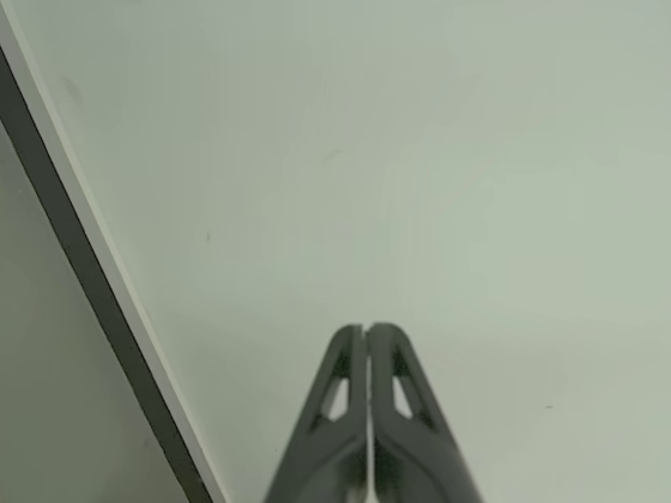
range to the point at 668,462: 80.5 centimetres
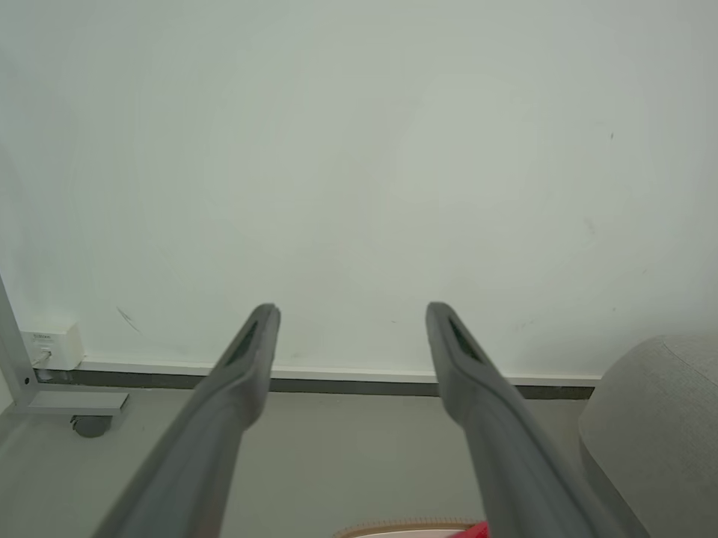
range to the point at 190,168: 60.9 centimetres
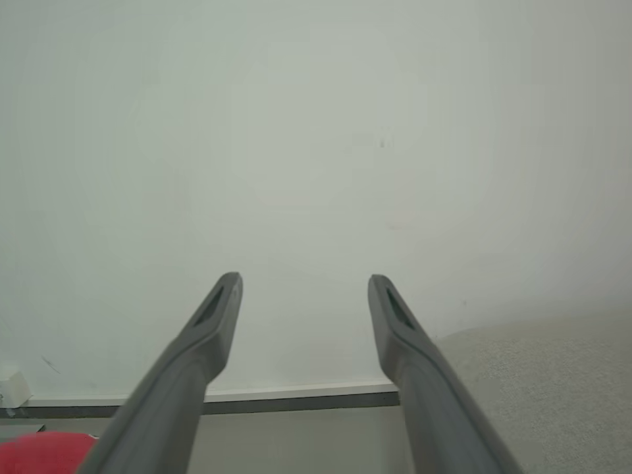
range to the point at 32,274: 71.6 centimetres
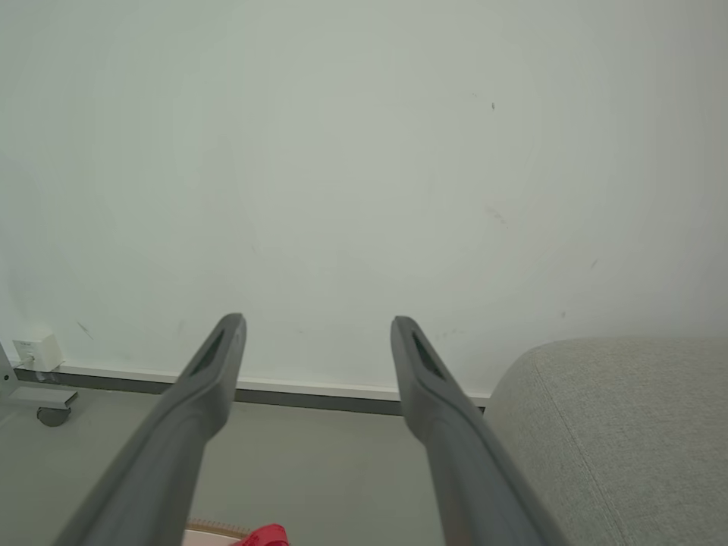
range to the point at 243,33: 57.2 centimetres
